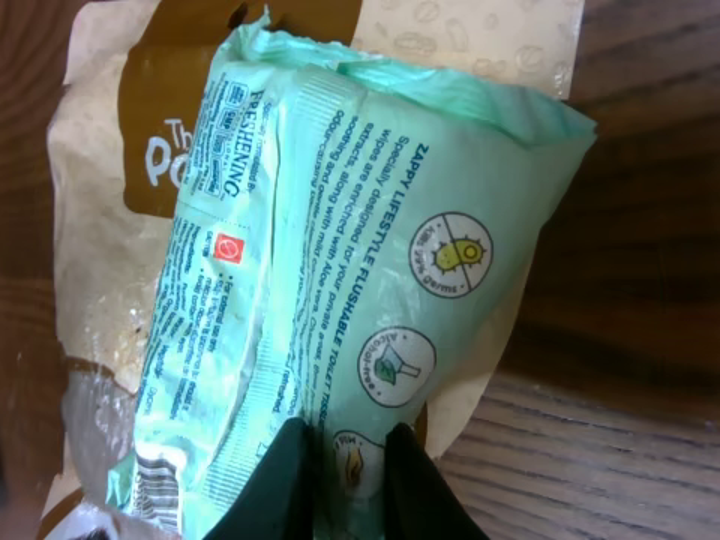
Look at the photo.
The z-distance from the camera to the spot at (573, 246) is 9.4 cm.
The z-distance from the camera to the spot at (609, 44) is 8.4 cm.
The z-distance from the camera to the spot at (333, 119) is 7.8 cm.
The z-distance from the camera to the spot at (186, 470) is 9.7 cm.
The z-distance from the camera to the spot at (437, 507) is 6.1 cm.
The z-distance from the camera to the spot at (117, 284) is 13.0 cm.
